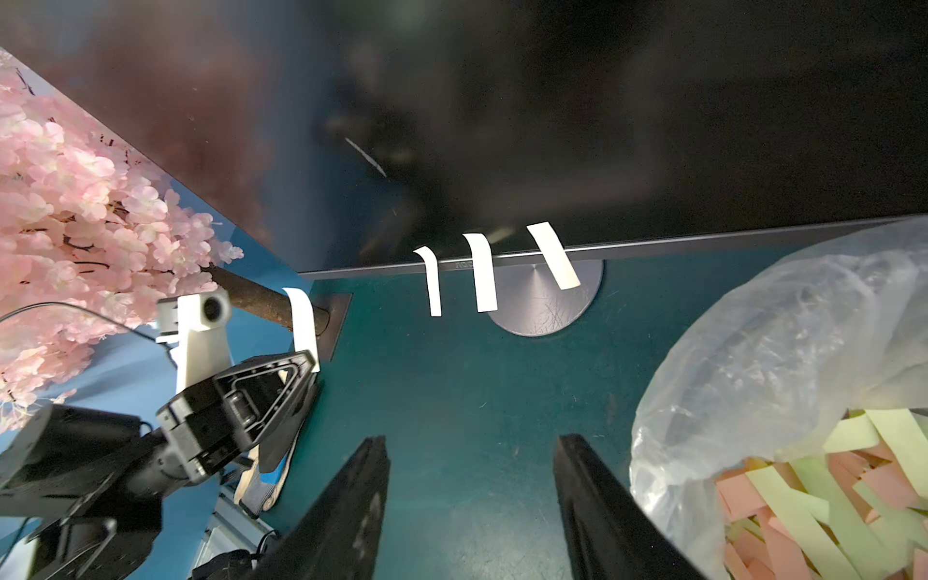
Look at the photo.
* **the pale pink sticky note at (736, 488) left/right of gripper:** Right.
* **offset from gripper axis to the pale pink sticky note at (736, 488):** Right by 0.194 metres; down by 0.144 metres.
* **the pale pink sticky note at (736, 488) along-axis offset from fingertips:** 0.083 metres.
